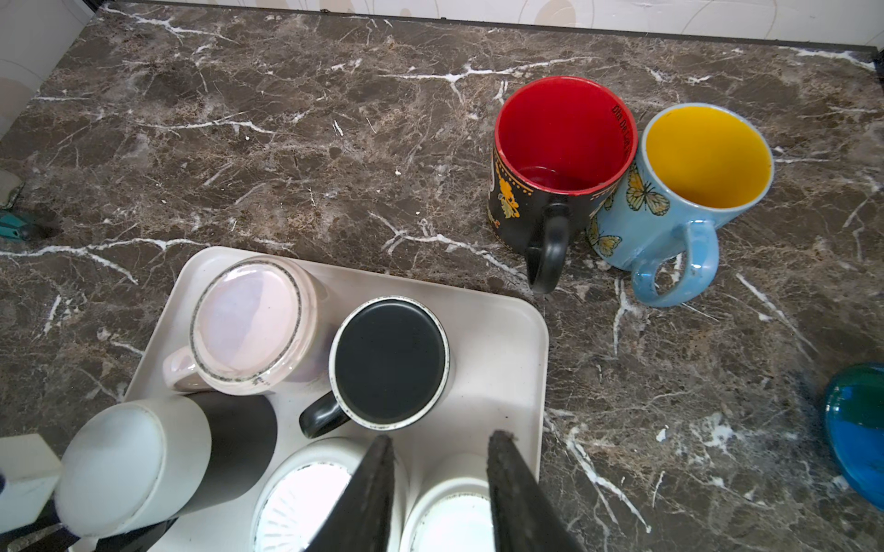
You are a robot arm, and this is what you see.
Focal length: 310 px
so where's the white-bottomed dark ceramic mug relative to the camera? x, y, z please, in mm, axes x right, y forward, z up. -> (-190, 188, -106)
